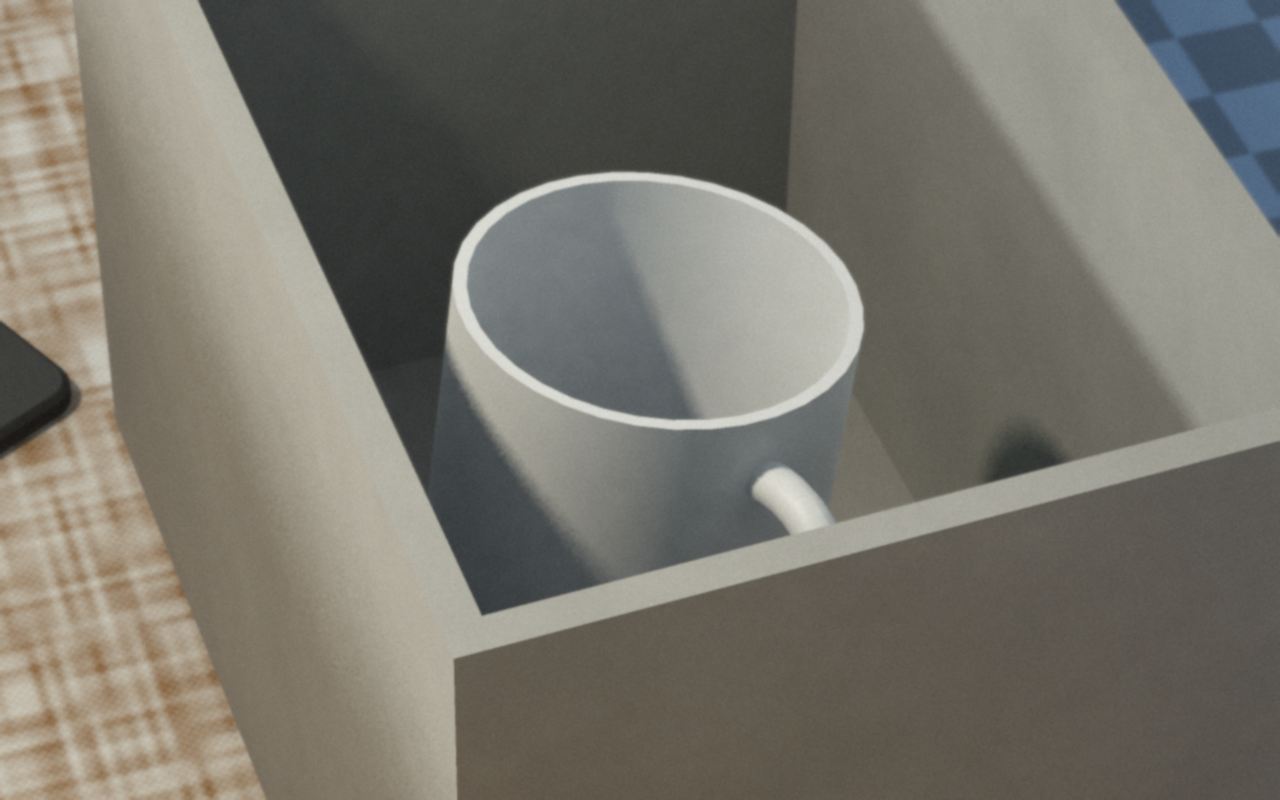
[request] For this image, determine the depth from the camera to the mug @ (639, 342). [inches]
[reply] ~39.8in
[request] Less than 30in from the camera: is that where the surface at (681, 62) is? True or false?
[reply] False
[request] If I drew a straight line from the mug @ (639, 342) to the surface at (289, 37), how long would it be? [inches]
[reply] ~5.5in
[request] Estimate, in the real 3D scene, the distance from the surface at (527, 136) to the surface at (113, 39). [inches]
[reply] ~6.0in
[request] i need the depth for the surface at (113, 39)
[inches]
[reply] ~40.1in
